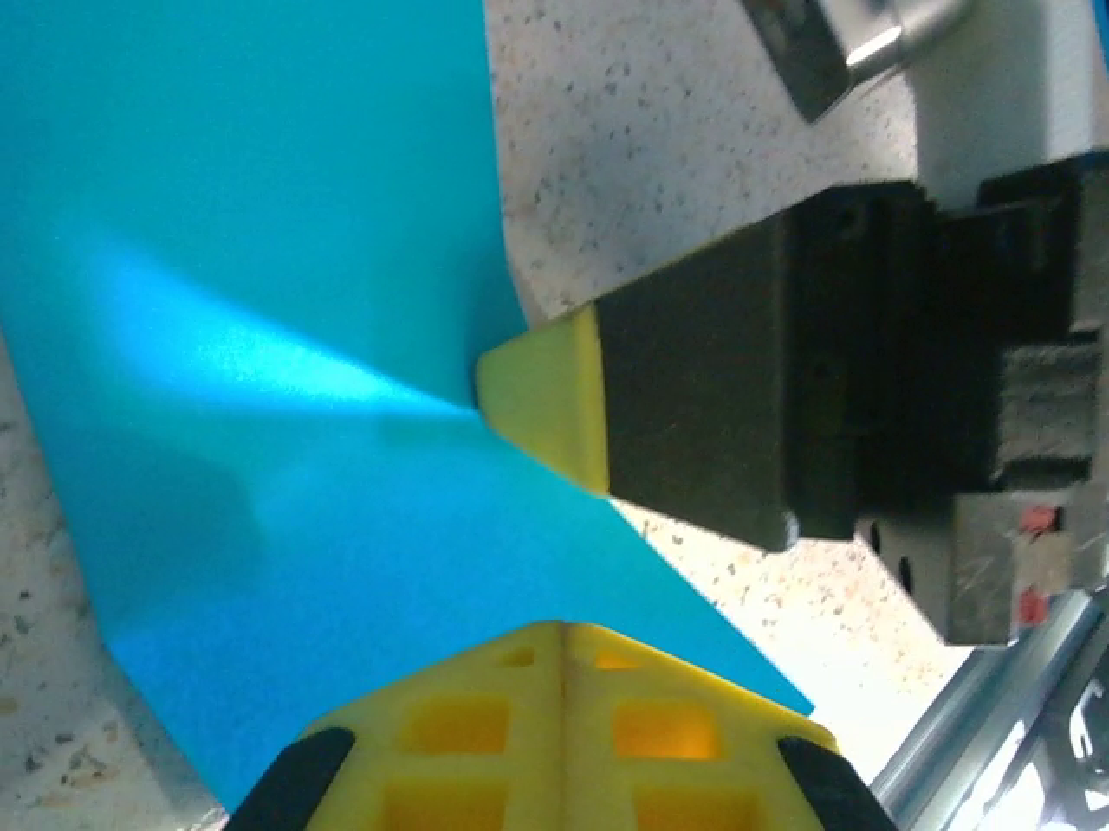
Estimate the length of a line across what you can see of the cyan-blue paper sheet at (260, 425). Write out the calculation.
Physical size ≈ 9.5 cm
Endpoints: (68, 515), (517, 305)
Size in the image = sqrt((517 - 68)^2 + (515 - 305)^2) = 496 px
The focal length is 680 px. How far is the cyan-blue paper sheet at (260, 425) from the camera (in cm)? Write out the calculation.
Depth = focal length * physical size / size in the image = 680 * 9.5 / 496 = 13.0 cm
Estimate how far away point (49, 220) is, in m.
0.107
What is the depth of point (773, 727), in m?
0.065
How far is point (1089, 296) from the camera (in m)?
0.082
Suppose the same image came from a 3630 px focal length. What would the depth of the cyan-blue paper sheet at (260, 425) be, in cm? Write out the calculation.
Depth = focal length * physical size / size in the image = 3630 * 9.5 / 496 = 69.5 cm
